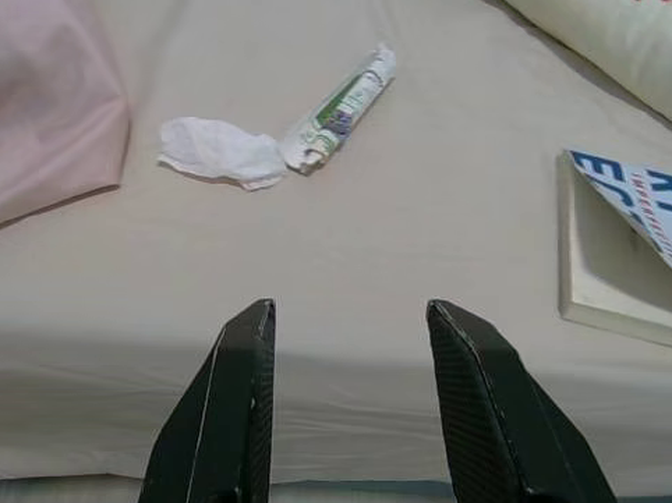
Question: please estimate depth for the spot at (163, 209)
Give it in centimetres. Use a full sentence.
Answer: The scene depth at the spot at (163, 209) is 39.9 centimeters.

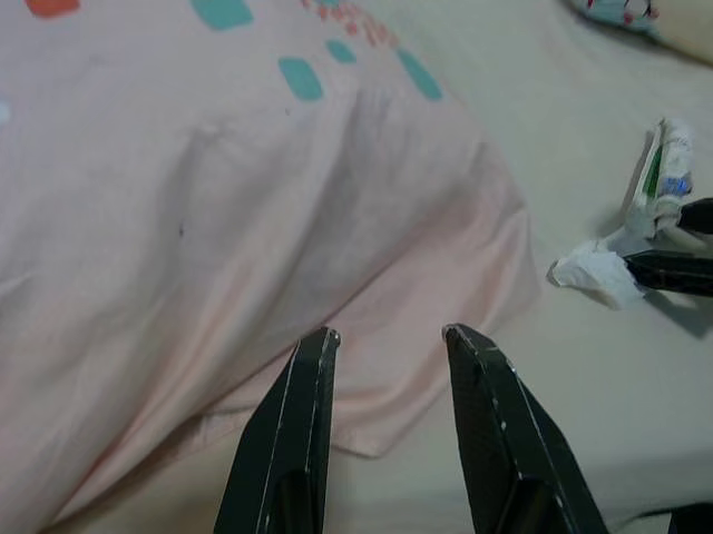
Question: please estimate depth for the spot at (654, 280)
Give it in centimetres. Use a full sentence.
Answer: The scene depth at the spot at (654, 280) is 31.0 centimeters.

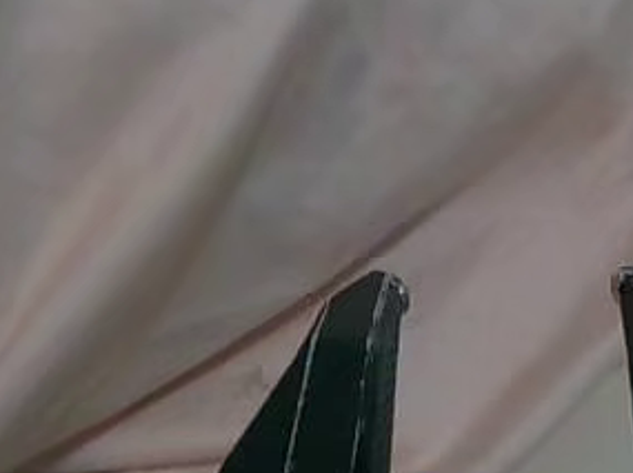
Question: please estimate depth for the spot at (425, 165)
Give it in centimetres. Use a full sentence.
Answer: The scene depth at the spot at (425, 165) is 25.5 centimeters.

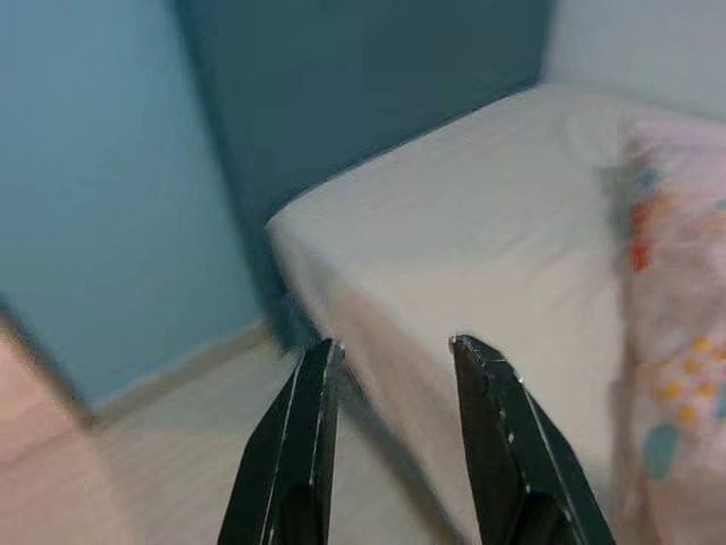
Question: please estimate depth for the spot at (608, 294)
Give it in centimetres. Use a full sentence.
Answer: The scene depth at the spot at (608, 294) is 59.4 centimeters.

